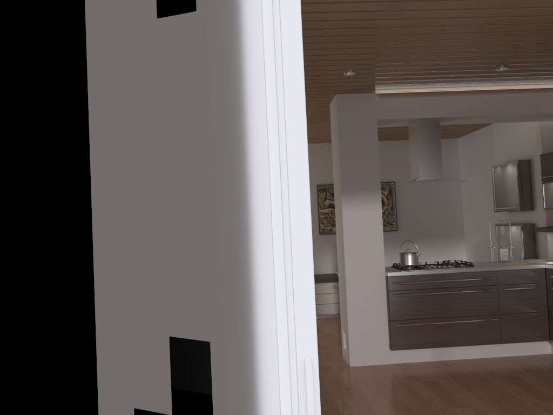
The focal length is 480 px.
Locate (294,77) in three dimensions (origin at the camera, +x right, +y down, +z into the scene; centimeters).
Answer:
(5, -36, 131)

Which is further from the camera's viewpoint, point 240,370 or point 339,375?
point 339,375

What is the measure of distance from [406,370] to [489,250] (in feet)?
10.8

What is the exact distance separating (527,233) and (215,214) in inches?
210

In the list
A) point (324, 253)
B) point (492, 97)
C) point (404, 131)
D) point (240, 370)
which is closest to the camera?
point (240, 370)

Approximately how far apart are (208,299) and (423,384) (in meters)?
3.44

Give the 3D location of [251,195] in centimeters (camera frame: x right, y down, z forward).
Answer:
(-7, -3, 126)

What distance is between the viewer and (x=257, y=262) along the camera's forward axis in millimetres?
1259

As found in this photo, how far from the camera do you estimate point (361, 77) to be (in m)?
4.26

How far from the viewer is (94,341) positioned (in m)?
1.23

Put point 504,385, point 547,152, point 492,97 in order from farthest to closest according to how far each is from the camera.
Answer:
1. point 547,152
2. point 492,97
3. point 504,385

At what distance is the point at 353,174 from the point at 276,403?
146 inches

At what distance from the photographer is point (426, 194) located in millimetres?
7801

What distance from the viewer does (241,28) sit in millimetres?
1279

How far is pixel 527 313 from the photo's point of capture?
474cm

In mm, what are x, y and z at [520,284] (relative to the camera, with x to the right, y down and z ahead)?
(2414, 762, 4742)

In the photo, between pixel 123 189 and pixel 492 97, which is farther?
pixel 492 97

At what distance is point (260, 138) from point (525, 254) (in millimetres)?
5266

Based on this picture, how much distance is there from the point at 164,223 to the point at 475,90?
451 cm

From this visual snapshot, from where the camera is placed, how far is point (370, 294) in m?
4.74

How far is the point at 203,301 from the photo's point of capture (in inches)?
49.1

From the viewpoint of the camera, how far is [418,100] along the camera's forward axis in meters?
4.84

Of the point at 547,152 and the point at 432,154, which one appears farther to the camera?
the point at 547,152
